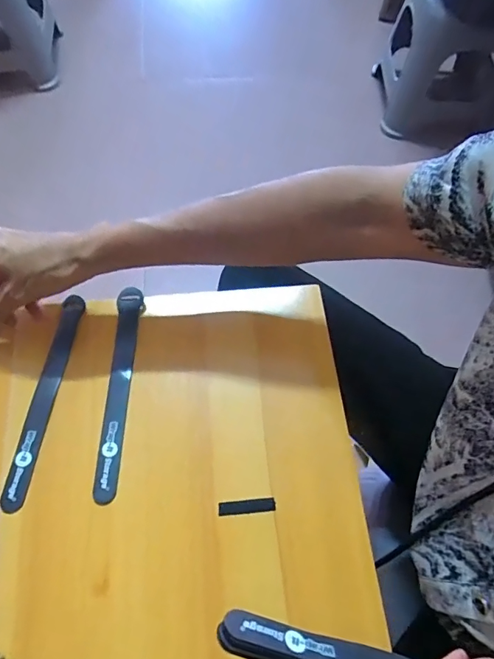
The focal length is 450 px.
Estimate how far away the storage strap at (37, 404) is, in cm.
40.4
